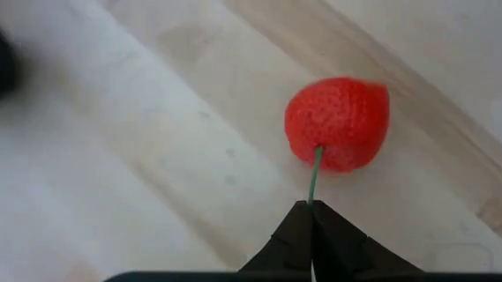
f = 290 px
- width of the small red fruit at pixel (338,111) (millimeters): 39
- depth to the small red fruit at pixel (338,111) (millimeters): 102
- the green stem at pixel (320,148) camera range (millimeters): 106
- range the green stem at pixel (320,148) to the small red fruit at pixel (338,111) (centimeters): 1.5
